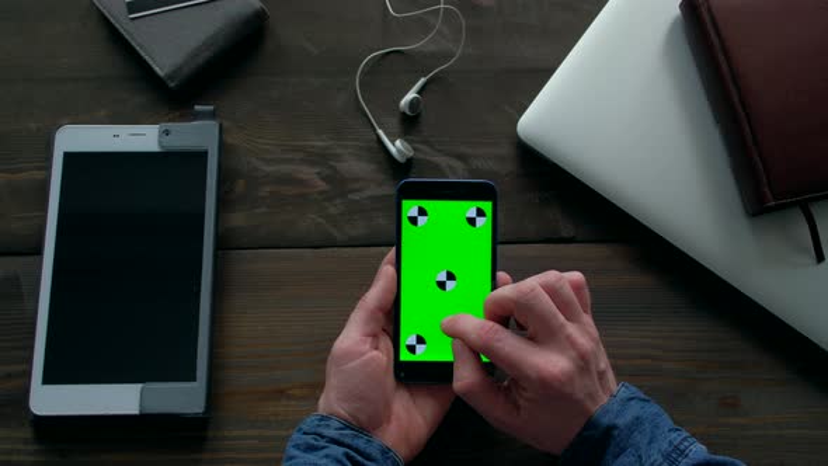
the white tablet at (128, 270) est. width: 0.114 metres
direct distance the white tablet at (128, 270)–the smartphone at (439, 268): 0.212 metres
the white tablet at (128, 270) len: 0.196 metres
the smartphone at (439, 268) actual length: 0.138 metres
the smartphone at (439, 268) est. width: 0.066 metres
